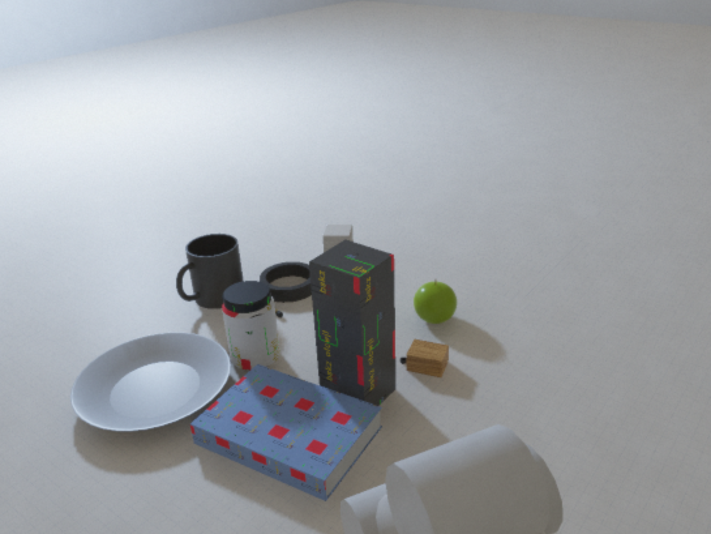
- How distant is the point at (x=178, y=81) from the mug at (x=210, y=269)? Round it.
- Roughly 168 centimeters in a straight line.
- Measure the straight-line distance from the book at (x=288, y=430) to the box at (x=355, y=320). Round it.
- Looks like 15 centimeters.
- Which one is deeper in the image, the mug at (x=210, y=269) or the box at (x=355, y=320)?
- The mug, it's more distant.
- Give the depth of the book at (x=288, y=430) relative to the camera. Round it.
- 77 centimeters or so.
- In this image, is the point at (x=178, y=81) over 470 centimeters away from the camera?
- No.
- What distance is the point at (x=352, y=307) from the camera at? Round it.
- Close to 75 centimeters.
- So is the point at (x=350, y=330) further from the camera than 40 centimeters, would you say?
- Yes.
